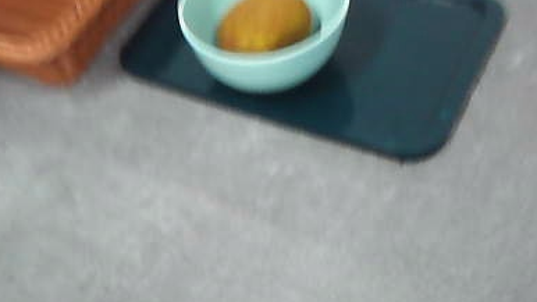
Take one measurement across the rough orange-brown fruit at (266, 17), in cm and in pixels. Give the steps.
Physical size ~ 6.7 cm
Edge pixels: (217, 27), (310, 10)
Apparent size = sqrt((310 - 217)**2 + (27 - 10)**2) = 95 px
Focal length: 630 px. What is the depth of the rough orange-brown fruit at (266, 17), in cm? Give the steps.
Depth = focal length * physical size / apparent size = 630 * 6.7 / 95 = 44.4 cm
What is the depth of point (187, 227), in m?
0.422
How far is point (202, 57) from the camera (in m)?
0.434
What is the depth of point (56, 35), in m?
0.451
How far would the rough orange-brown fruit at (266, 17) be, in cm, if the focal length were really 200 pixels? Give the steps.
Depth = focal length * physical size / apparent size = 200 * 6.7 / 95 = 14.1 cm
